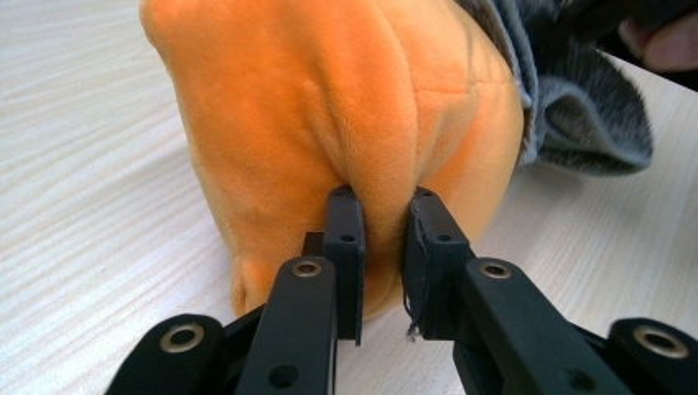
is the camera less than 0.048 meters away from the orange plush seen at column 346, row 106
No
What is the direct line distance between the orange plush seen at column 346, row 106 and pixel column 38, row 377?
~0.139 meters
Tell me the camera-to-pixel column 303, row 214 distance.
Roughly 0.100 meters from the viewpoint.
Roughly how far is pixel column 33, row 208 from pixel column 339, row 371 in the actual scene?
That's roughly 0.155 meters.
